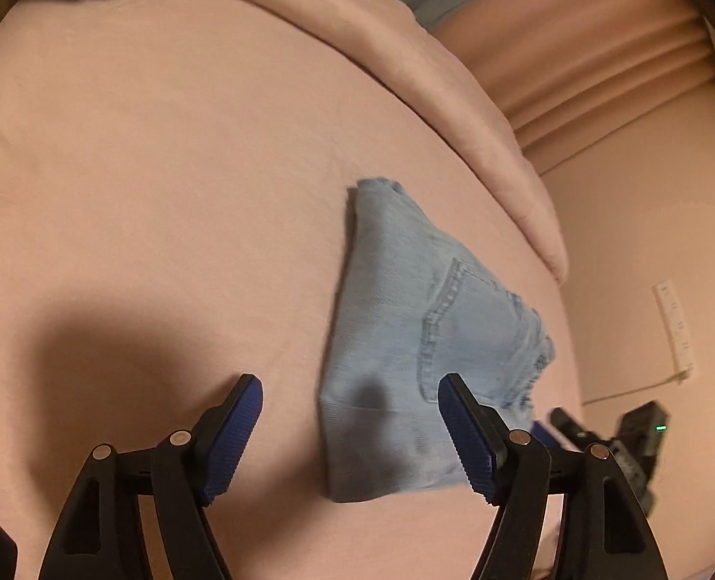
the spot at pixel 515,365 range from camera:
0.196 metres
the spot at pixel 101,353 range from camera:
0.078 metres
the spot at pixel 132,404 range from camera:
0.080 metres
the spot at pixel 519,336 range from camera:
0.192 metres
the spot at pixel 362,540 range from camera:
0.116 metres
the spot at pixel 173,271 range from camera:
0.111 metres
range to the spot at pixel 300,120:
0.214 metres
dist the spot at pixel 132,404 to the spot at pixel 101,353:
0.022 metres
